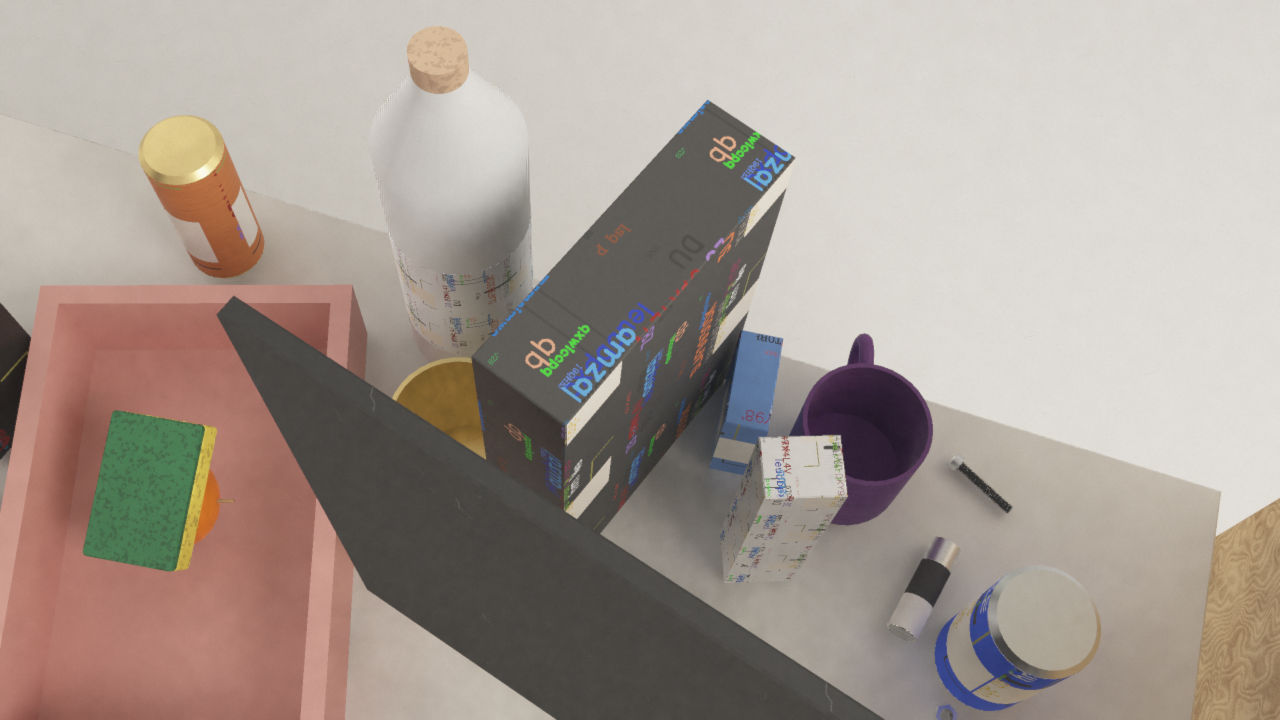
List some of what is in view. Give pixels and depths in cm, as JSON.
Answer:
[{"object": "battery", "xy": [924, 589], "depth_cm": 83.8}, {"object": "bottle", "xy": [454, 196], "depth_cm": 68.8}]

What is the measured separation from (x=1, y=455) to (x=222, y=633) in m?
0.199

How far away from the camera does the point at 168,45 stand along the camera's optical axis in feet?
5.854

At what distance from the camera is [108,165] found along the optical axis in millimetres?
956

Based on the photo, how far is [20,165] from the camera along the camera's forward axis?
952mm

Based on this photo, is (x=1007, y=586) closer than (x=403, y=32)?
Yes

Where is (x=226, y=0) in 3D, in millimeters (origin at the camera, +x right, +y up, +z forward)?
(-589, 512, 1822)

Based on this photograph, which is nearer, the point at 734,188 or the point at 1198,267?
the point at 734,188

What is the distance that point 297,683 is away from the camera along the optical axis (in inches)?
31.79

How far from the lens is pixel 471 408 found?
2.838 ft

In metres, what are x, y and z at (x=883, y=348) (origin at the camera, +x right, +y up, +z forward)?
(0.316, 0.015, 1.658)

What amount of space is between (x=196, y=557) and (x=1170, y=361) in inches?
51.18

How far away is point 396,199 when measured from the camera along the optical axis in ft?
2.304

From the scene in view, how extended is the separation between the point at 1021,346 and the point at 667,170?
113.2 centimetres

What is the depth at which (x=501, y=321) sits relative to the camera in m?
0.837

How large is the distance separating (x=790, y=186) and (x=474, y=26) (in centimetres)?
51.0

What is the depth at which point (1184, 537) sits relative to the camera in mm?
886

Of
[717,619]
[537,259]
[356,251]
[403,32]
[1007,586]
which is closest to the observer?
[717,619]
